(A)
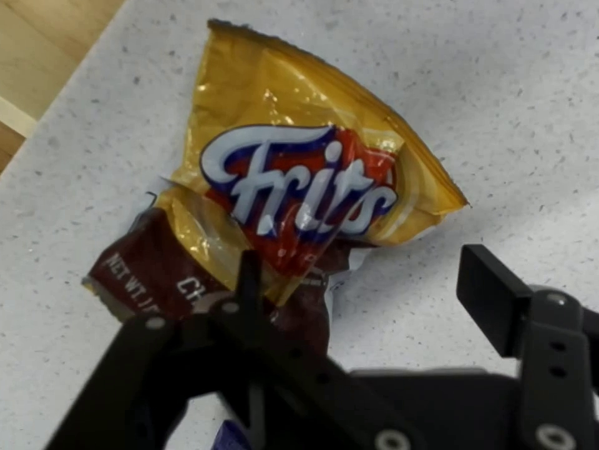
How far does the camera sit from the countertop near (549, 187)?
About 20.1 cm
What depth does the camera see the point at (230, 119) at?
About 13.8 cm
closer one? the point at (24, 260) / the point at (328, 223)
The point at (328, 223)
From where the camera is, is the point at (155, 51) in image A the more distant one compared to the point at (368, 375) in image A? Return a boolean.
True
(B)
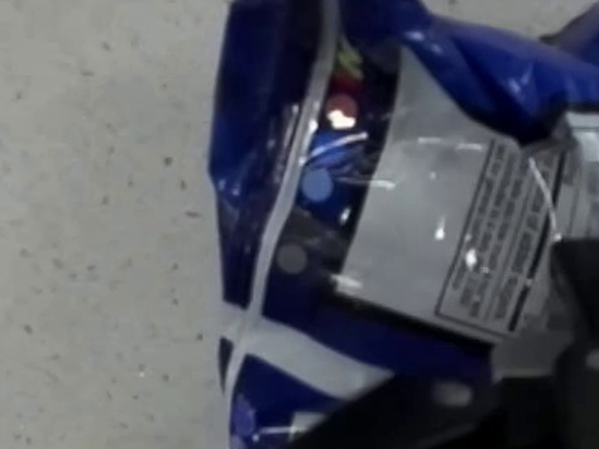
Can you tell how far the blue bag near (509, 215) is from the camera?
About 16.1 cm
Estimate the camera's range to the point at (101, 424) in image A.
About 8.1 cm
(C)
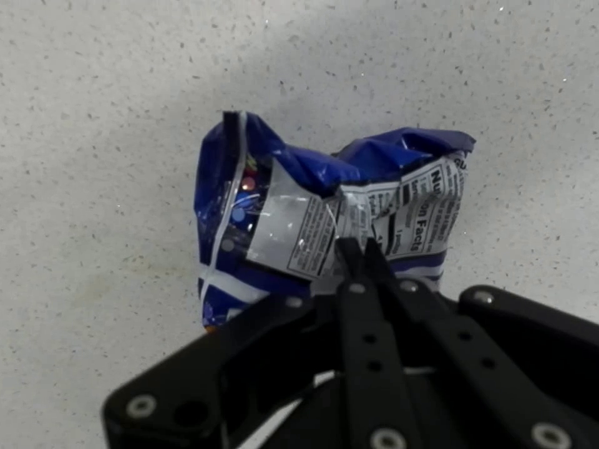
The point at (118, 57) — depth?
About 21.3 cm
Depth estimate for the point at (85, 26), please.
About 20.6 cm
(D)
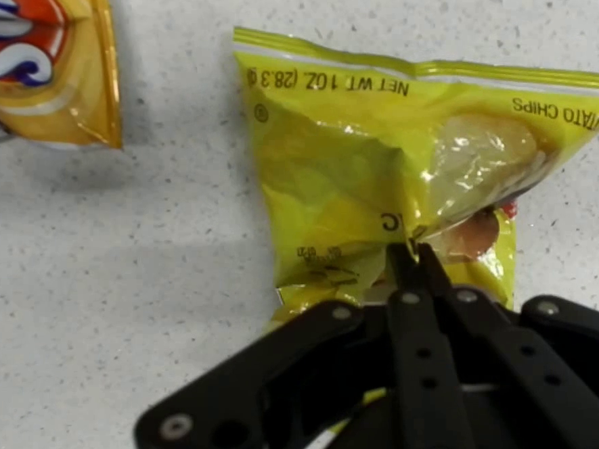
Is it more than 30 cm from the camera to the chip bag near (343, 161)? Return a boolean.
False
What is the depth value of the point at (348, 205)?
About 16.0 cm
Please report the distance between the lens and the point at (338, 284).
About 17.5 cm
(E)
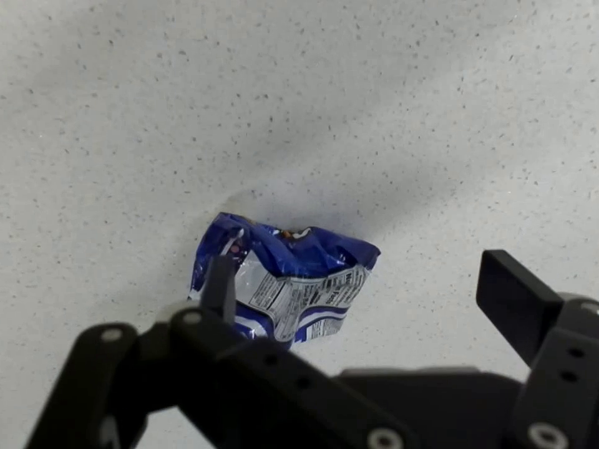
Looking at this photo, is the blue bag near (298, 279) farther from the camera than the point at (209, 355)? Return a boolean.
True
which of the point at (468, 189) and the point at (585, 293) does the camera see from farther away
The point at (585, 293)
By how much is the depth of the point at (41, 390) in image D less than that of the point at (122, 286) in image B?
4.2 cm
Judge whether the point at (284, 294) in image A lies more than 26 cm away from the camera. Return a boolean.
False
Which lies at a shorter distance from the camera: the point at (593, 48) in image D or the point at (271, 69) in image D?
The point at (271, 69) in image D
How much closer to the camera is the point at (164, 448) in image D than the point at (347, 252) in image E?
20.6 cm
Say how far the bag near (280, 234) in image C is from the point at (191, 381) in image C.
About 8.0 cm
